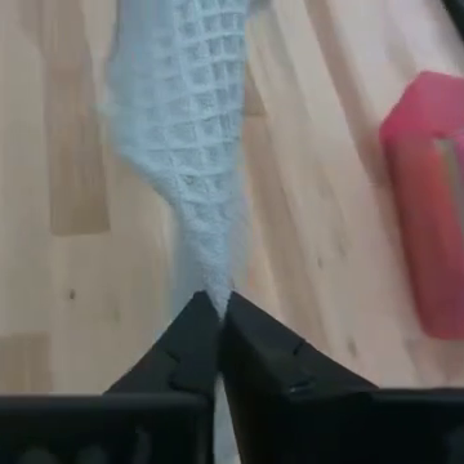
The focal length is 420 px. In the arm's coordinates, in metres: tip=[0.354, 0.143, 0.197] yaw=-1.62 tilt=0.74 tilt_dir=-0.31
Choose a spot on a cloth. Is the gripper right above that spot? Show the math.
Cloth: at (184, 129)
Where the gripper would land: (117, 359)
Gap right in the picture ≈ -0.010 m (measured parallel to the ground, though from here the point appears right of the landing spot)
Gap up in the picture ≈ 0.044 m
Picture right, in the arm's axes = (cos(yaw), sin(yaw)) = (cos(-1.62), sin(-1.62)) = (-0.049, -0.999)
Picture up, in the arm's axes = (-sin(yaw), cos(yaw)) = (0.999, -0.049)
Move = gap right × picture right + gap up × picture up = -0.010 × (-0.049, -0.999) + 0.044 × (0.999, -0.049) = (0.044, 0.008) m
New position = tip + move = (0.354, 0.143) + (0.044, 0.008) = (0.398, 0.151) m
Distance to move = √(0.044² + 0.008²) = 0.045 m
Lined up (within 0.02 m)? 0.045 ≥ 0.02, so no
